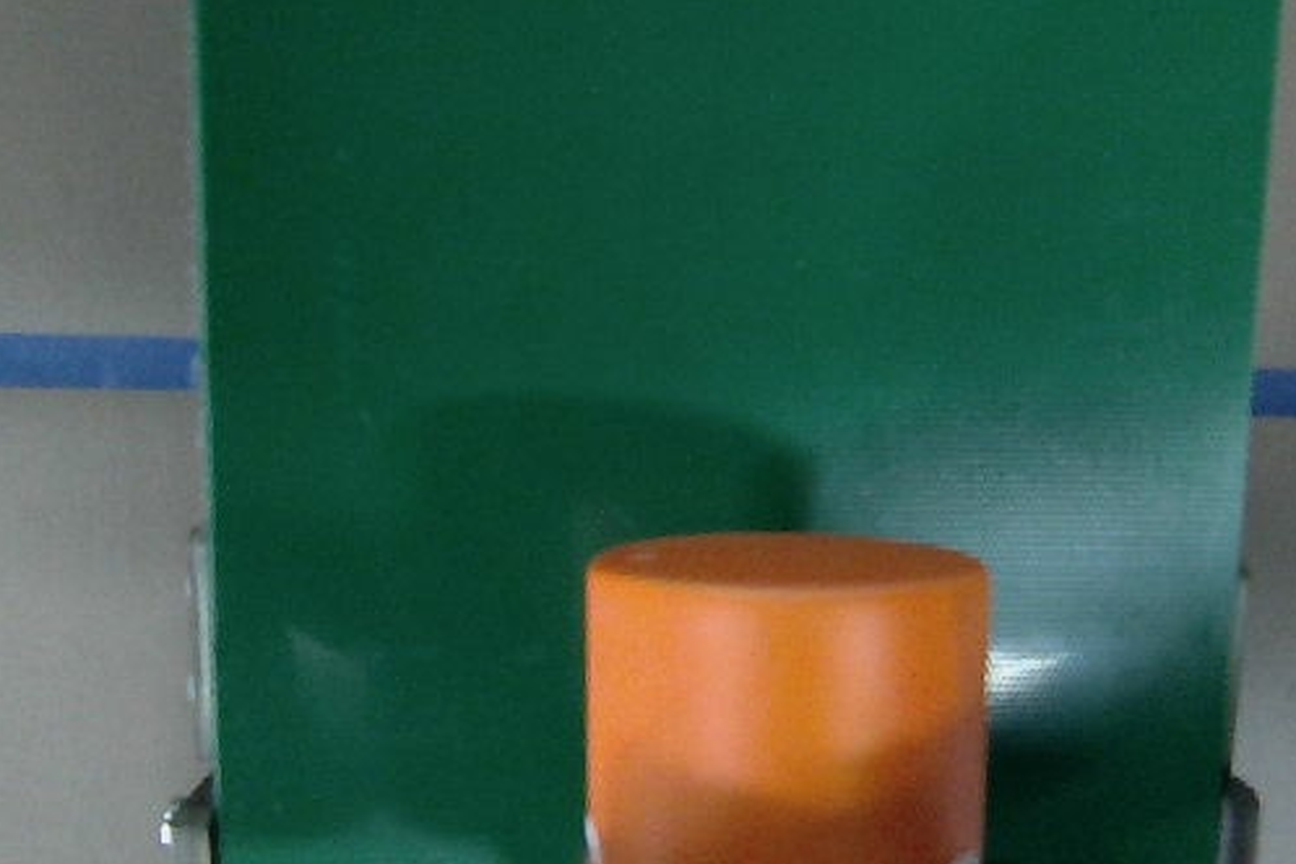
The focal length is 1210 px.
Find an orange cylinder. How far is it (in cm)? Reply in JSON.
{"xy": [787, 711], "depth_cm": 12.2}
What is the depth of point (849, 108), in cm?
16.8
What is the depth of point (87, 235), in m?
0.232
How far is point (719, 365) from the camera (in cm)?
17.1
